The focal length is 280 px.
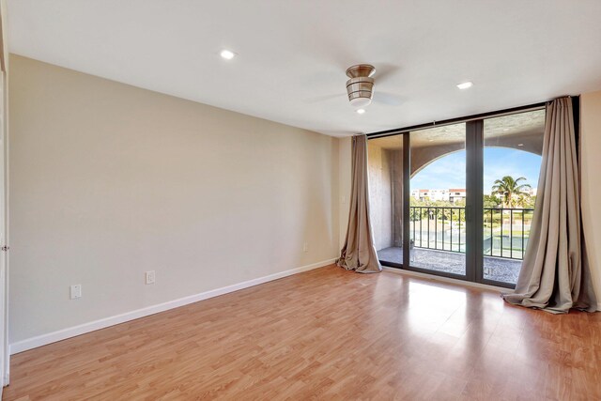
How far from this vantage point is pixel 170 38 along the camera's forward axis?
6.48 ft

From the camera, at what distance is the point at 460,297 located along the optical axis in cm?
344

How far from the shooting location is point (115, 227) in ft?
8.87

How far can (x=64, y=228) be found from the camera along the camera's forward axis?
2.44m

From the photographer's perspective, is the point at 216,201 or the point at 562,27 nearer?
the point at 562,27

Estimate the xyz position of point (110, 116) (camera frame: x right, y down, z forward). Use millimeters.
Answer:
(-1794, -788, 2686)

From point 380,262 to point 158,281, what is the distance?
3444 millimetres

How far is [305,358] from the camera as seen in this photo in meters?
2.15

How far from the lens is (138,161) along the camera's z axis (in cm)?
286

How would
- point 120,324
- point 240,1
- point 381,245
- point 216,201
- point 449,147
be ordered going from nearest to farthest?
point 240,1
point 120,324
point 216,201
point 449,147
point 381,245

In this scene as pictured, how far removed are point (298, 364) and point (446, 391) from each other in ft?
3.20

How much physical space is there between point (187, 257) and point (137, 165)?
112 centimetres

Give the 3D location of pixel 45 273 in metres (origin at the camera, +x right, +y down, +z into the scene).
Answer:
(-2.10, 0.60, 2.35)

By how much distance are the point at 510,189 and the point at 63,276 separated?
16.6 feet

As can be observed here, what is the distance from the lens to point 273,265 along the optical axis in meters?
4.16

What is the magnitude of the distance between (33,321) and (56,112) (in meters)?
1.73

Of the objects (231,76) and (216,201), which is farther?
(216,201)

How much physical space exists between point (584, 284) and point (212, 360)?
148 inches

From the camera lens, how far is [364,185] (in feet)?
15.7

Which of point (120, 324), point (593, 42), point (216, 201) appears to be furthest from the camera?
point (216, 201)

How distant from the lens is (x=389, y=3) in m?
1.62

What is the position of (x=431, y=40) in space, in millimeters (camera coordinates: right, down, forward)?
(917, -1118, 1994)

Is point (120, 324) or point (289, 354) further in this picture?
point (120, 324)
